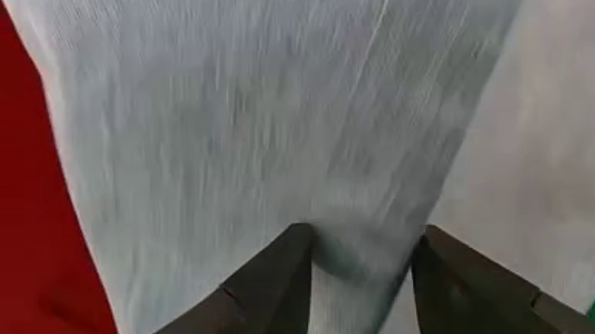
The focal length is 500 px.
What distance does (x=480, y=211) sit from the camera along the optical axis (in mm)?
208

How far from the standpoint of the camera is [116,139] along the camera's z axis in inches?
4.87

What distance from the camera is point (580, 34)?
0.704 feet

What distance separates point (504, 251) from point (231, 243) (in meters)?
0.124

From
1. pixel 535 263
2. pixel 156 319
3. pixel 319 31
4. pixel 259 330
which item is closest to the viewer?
pixel 259 330

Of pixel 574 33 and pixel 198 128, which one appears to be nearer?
pixel 198 128

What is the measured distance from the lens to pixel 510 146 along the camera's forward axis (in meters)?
0.210

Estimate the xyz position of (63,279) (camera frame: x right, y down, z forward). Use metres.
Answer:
(-0.101, 0.049, 0.216)

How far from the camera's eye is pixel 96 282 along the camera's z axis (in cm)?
22.7

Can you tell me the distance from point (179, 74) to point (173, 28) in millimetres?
10

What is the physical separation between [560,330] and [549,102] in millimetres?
173

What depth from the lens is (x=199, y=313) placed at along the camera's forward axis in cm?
6.6

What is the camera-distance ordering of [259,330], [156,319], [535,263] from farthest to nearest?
1. [535,263]
2. [156,319]
3. [259,330]

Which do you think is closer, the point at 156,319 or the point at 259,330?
the point at 259,330

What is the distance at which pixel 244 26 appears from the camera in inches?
4.22

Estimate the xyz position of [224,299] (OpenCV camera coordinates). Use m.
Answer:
(-0.010, 0.019, 0.070)

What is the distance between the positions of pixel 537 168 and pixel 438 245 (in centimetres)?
13.4

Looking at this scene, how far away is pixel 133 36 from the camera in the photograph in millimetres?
114

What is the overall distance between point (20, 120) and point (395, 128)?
14.6 cm

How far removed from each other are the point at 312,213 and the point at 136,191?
4.6cm

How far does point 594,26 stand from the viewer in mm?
214

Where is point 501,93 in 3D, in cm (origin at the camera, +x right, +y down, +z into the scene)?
(9.0, -3.3, 22.0)

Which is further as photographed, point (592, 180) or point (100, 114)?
point (592, 180)
